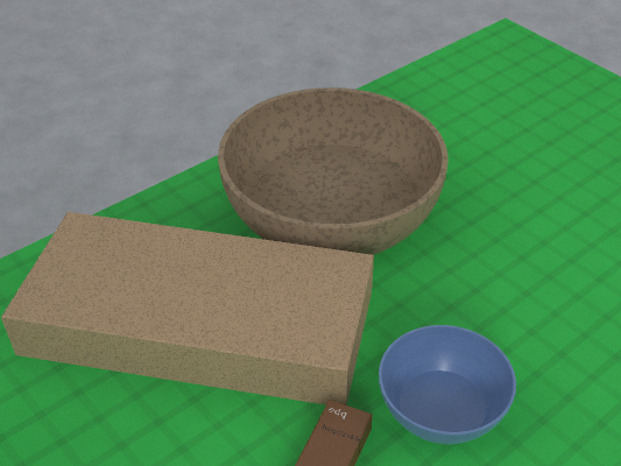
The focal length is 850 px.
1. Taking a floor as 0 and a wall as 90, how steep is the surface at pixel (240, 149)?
75°
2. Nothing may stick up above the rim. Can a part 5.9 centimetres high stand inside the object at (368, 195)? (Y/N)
N
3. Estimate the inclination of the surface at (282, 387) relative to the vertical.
0°
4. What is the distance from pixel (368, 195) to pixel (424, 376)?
15.1 centimetres
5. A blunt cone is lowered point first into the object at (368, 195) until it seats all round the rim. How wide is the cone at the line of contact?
13.7 centimetres
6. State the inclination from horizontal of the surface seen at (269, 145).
62°
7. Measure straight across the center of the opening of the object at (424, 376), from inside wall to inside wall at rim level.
6.7 centimetres
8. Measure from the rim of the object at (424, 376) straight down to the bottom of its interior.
2.4 centimetres
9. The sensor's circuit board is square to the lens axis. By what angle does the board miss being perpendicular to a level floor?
42°
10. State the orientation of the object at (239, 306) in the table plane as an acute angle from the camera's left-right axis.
12°
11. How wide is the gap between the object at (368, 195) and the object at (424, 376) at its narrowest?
6.9 centimetres
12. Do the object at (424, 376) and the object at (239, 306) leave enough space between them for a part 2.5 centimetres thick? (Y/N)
N
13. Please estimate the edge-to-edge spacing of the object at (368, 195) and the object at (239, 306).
0.5 centimetres
